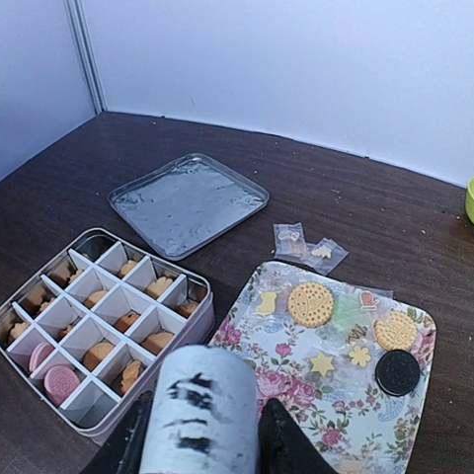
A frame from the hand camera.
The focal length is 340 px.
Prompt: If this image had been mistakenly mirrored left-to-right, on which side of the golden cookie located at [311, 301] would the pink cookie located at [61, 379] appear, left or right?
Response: right

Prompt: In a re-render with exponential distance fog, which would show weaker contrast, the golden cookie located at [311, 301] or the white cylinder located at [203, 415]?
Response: the golden cookie

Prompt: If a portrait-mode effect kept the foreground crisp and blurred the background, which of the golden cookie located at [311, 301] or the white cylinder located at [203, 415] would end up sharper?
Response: the white cylinder

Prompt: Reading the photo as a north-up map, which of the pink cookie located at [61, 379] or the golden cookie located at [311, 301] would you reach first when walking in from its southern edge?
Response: the pink cookie

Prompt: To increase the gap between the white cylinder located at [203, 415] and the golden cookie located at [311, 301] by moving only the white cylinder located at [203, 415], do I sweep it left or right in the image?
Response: left

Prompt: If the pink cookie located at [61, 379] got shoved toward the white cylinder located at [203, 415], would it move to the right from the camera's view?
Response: yes

